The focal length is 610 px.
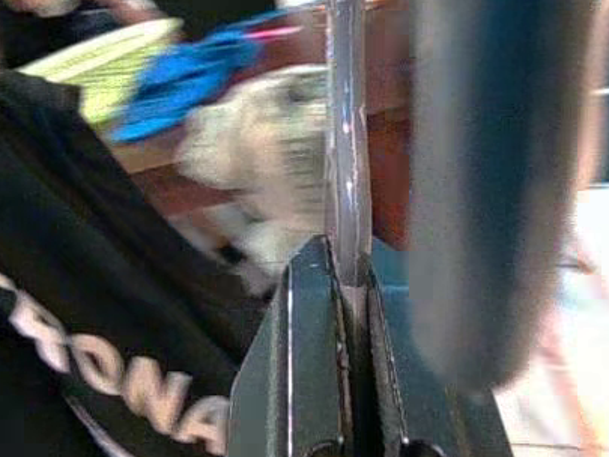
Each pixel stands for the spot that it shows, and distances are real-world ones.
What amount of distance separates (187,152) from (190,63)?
300mm

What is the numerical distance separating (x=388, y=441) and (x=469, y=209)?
0.027 metres

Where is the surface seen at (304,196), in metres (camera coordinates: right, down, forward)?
(0.000, -0.035, 0.630)

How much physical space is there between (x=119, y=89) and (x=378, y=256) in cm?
86.9

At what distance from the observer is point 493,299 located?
0.073m

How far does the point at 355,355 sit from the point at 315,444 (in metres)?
0.018

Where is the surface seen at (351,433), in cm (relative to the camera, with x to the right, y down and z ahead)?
(0.5, 2.3, 7.1)

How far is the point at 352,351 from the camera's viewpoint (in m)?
0.082

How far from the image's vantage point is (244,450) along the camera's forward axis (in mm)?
70

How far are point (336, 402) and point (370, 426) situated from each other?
1.1 cm

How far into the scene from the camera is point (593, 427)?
3.050ft

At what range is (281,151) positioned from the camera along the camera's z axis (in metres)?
0.588

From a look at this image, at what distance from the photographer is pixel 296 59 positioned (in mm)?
831

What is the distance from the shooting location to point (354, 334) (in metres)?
0.084

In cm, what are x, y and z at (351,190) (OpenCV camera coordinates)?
(0.7, -0.6, 9.3)

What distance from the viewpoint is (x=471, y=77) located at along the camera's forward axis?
6.5 centimetres

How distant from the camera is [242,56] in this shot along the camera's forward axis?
92.6 centimetres
